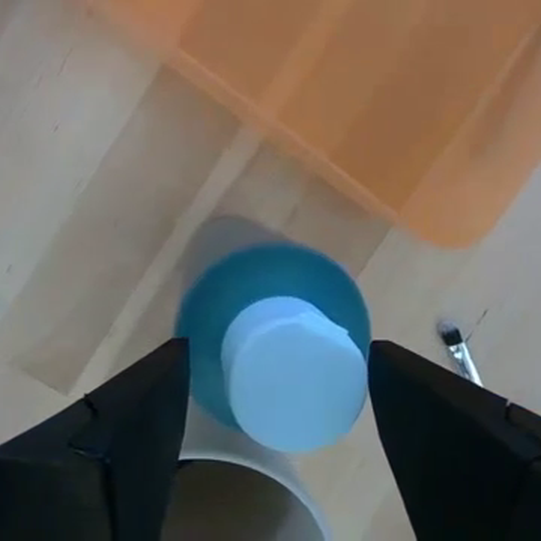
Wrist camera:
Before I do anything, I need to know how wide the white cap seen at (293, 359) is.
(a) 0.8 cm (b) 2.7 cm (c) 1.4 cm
b
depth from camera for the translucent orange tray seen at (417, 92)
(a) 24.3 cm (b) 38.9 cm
a
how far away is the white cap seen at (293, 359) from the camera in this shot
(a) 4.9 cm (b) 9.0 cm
b
